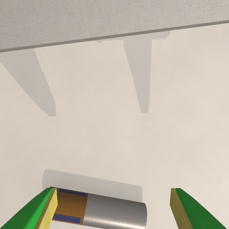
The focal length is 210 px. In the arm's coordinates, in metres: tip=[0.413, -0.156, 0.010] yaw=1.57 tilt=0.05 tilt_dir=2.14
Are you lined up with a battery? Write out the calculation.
Battery: pixel (99, 210)
Going straight down, the gripper lands at: (110, 154)
Offset right in the picture ≈ -0.009 m
Offset up in the picture ≈ -0.032 m
Picture right, in the arm's axes = (cos(yaw), sin(yaw)) = (cos(1.57), sin(1.57)) = (0.001, 1.000)
Picture up, in the arm's axes = (-sin(yaw), cos(yaw)) = (-1.000, 0.001)
Move = offset right × picture right + offset up × picture up = -0.009 × (0.001, 1.000) + (-0.032) × (-1.000, 0.001) = (0.032, -0.009) m
Goal = tip + move = (0.413, -0.156) + (0.032, -0.009) = (0.445, -0.165) m
Length of the move = √(0.032² + (-0.009)²) = 0.033 m
Lined up (within 0.02 m)? 0.033 ≥ 0.02, so no
